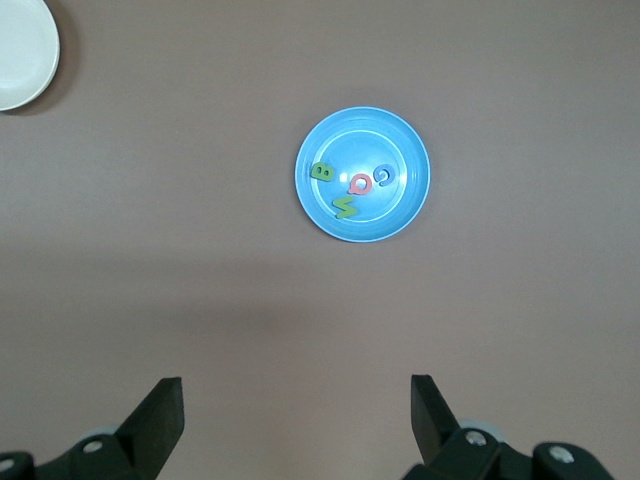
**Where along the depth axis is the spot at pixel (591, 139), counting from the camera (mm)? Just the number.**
580

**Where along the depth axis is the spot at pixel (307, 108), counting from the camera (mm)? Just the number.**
586

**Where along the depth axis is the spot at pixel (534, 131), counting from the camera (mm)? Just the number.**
582

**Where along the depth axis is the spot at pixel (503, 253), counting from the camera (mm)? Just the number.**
597

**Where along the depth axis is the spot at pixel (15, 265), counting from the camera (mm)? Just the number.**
615

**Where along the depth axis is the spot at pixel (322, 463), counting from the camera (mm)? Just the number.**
630

